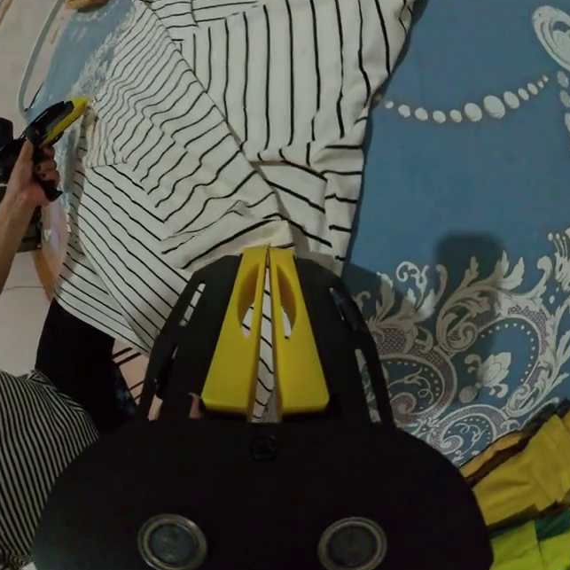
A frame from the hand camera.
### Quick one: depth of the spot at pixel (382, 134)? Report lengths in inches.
10.1 inches

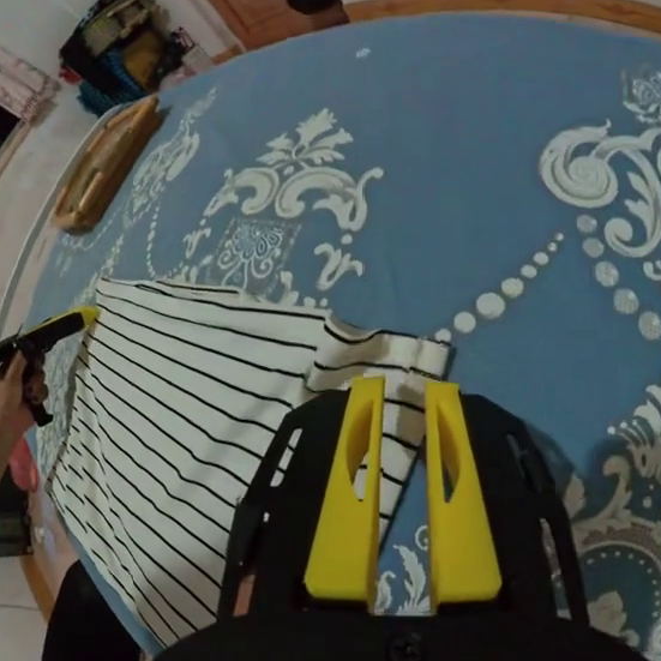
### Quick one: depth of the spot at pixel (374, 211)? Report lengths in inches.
17.0 inches

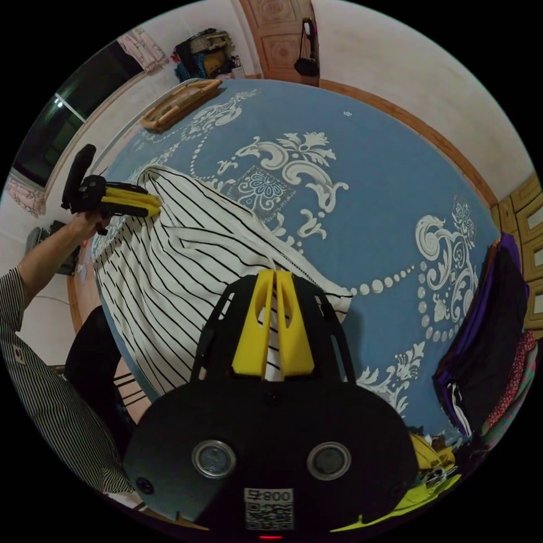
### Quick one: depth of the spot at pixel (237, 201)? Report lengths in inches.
15.2 inches

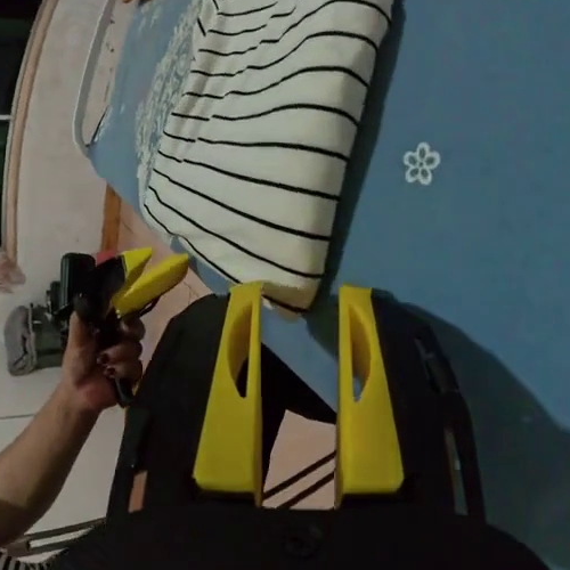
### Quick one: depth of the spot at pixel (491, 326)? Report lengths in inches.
7.2 inches

